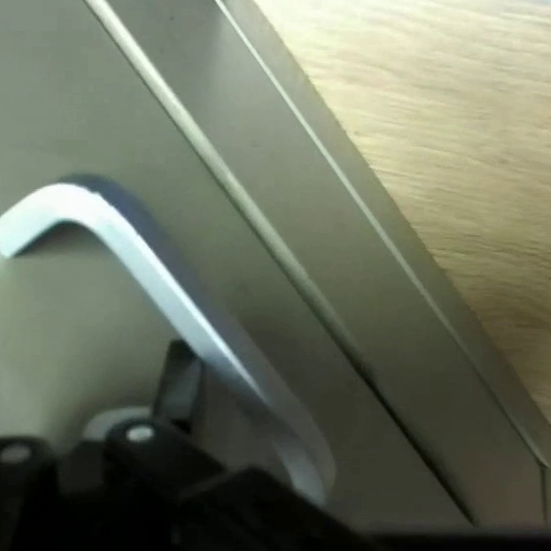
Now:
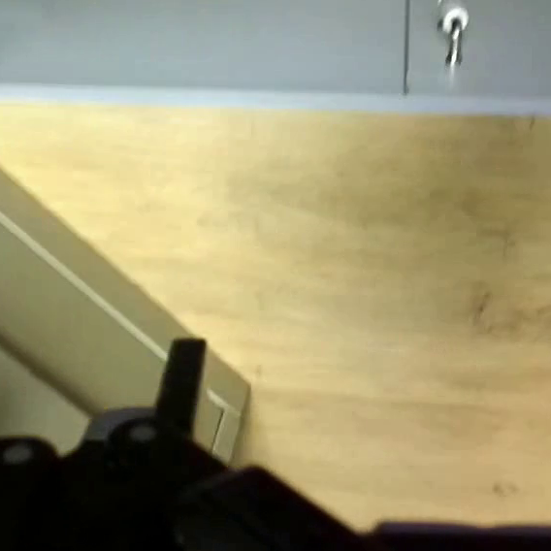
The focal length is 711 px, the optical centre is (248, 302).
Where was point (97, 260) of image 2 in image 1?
[402, 225]
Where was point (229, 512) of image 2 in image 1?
on the gripper
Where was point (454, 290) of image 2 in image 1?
out of view
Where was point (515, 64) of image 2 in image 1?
out of view
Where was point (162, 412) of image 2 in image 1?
on the gripper
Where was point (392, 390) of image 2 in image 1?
out of view
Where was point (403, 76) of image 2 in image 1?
out of view
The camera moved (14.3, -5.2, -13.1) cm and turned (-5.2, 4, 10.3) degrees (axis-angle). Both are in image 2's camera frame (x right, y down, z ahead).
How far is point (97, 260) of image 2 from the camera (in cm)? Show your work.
Match in image 1: (402, 225)
Lens distortion: small
Corrected for the turn = (402, 225) rotated by (5.2, -4, -10.3) degrees = (331, 138)
Shift in x = 331 − 97 = 234 px
Pixels from centre = 331 − 248 = 83 px
Depth = (focal length × move right − pixels from centre × move ahead) / shift = (711 × 14.3 − 83 × (-13.1)) / 234 = (10167.3 − (-1087.3)) / 234 = 11254.6 / 234 = 48.1 cm
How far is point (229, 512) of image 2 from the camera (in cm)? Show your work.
Match in image 1: it moves with the camera, so can't triangulate
Depth ≈ 9.0 cm
